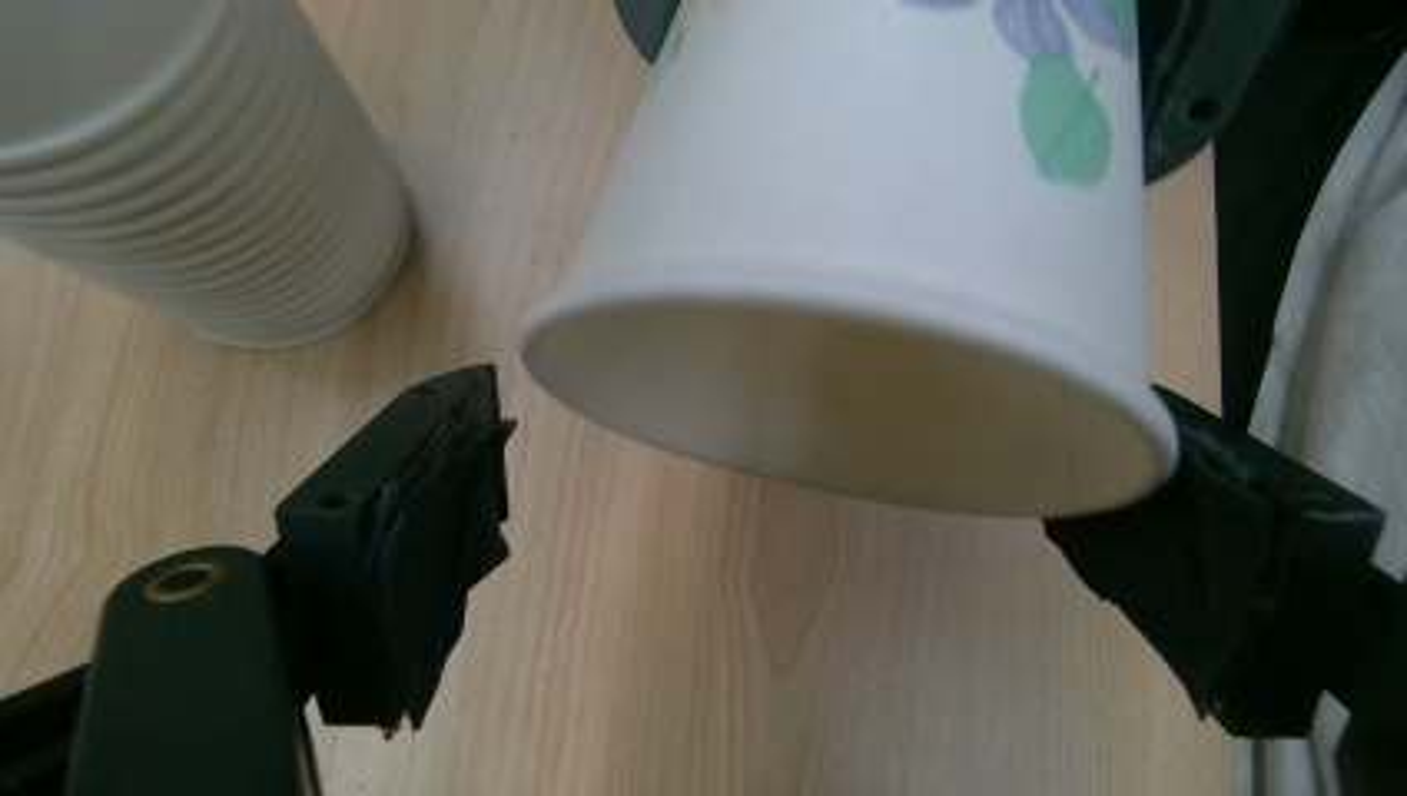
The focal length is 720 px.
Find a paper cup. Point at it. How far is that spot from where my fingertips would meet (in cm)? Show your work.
Where the fingertips would meet: pixel (764, 446), depth ≈ 11.4 cm
Paper cup: pixel (907, 124), depth ≈ 5.7 cm
Ahead = object depth - fingertip depth = 5.7 - 11.4 = -5.7 cm
Right of the fingertips ≈ 0.7 cm
Down from the fingertips ≈ -2.9 cm
Straight-line distance = √(ahead² + right² + down²) = √((-5.7)² + 0.7² + (-2.9)²) = 6.4 cm
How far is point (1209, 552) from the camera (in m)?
0.070
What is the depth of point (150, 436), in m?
0.186
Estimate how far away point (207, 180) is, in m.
0.126
